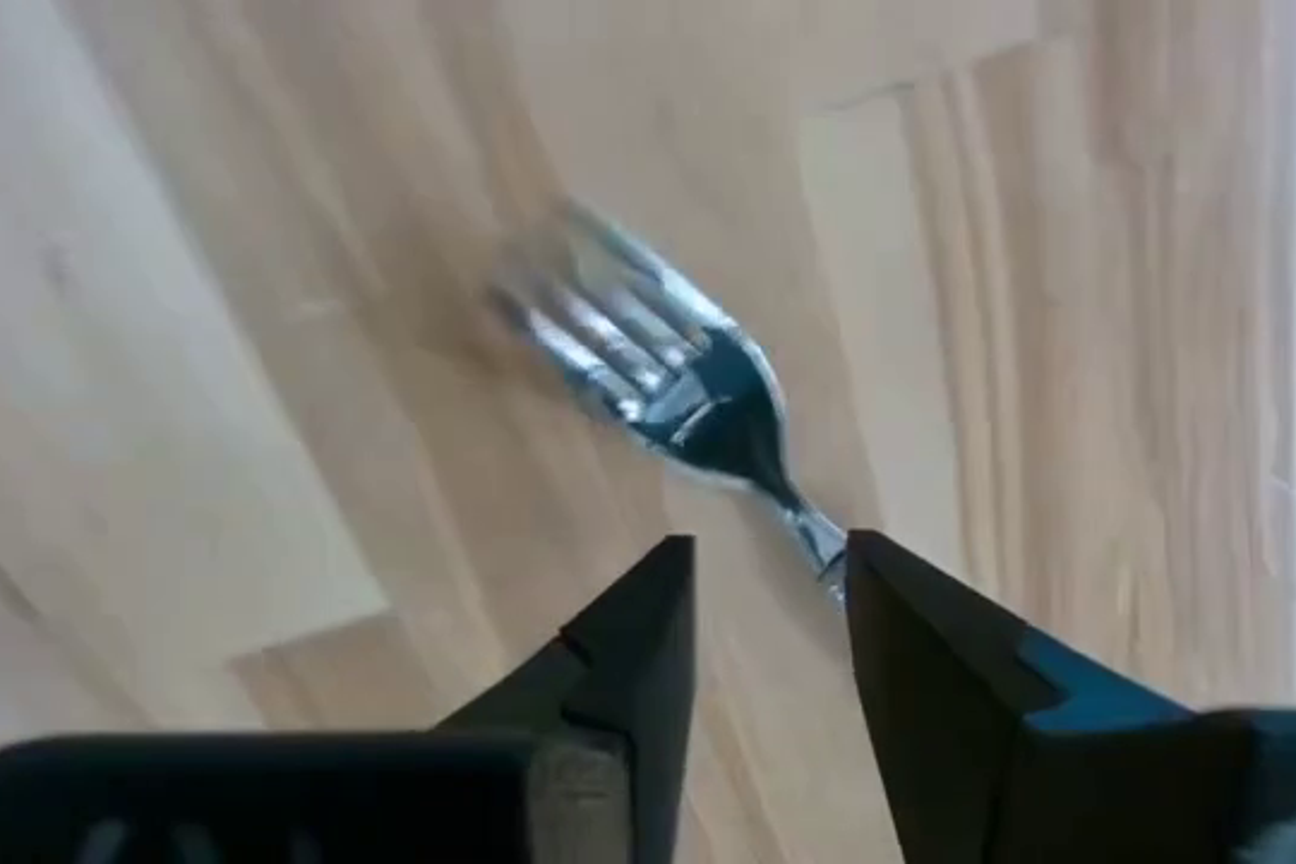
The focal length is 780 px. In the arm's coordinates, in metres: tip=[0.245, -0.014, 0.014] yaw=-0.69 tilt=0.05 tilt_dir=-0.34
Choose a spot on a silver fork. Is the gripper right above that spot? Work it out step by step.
Silver fork: at (663, 382)
Where the gripper would land: (752, 488)
Gap right in the picture ~ -0.015 m
Gap up in the picture ~ 0.020 m
Picture right, in the arm's axes = (cos(yaw), sin(yaw)) = (cos(-0.69), sin(-0.69)) = (0.771, -0.637)
Picture up, in the arm's axes = (-sin(yaw), cos(yaw)) = (0.637, 0.771)
Move = gap right * picture right + gap up * picture up = -0.015 * (0.771, -0.637) + 0.020 * (0.637, 0.771) = (0.001, 0.025) m
New position = tip + move = (0.245, -0.014) + (0.001, 0.025) = (0.246, 0.011) m
Distance to move = sqrt(0.001**2 + 0.025**2) = 0.025 m
Lined up (within 0.02 m)? 0.025 >= 0.02, so no
